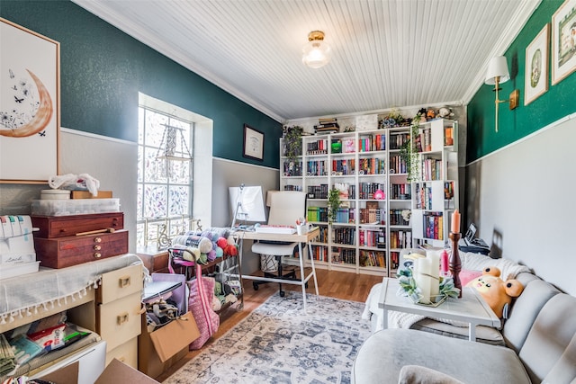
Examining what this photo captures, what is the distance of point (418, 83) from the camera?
10.2 feet

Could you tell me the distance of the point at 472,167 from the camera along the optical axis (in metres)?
3.20

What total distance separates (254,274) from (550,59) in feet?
11.8

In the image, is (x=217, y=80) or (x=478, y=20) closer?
(x=478, y=20)

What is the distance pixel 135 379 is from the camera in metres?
1.10

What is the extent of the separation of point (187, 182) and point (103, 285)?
1.67 meters

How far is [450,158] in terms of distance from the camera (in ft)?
10.6

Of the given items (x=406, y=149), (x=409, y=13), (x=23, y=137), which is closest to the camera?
(x=23, y=137)

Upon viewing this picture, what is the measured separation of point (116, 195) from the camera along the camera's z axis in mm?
1978

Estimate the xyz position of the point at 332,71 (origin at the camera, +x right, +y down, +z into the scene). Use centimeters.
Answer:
(47, -126, 279)

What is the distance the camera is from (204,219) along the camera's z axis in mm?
2953

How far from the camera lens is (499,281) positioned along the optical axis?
5.38ft

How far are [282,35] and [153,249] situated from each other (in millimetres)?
2052

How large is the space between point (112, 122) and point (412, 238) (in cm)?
358

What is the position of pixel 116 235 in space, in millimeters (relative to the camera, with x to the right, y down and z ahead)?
(-1007, 254, 1562)

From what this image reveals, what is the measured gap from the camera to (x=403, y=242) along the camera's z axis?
378 centimetres

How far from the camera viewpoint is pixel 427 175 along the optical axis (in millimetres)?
3240

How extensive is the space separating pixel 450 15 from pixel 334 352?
2574 millimetres

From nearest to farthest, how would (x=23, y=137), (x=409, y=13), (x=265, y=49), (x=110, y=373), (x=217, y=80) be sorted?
(x=110, y=373)
(x=23, y=137)
(x=409, y=13)
(x=265, y=49)
(x=217, y=80)

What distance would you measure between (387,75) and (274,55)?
1.28 m

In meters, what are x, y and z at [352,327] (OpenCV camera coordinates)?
(0.56, 1.18, 2.32)

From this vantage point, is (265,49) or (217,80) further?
(217,80)

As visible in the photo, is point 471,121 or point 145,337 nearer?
point 145,337
